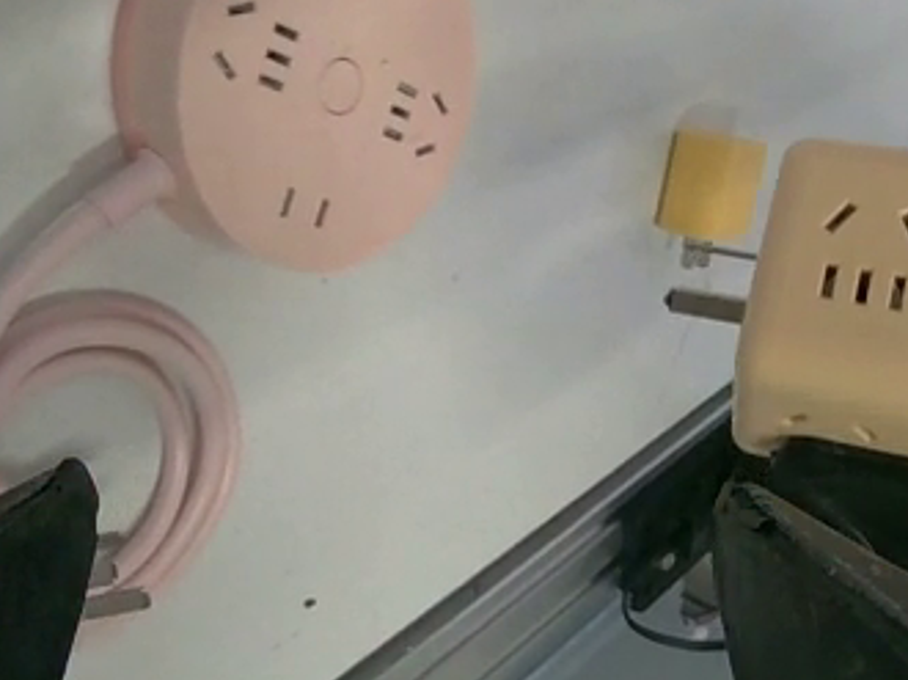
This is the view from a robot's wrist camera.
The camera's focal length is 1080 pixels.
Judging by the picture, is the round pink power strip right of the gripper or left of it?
Left.
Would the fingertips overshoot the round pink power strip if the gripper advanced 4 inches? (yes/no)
No.
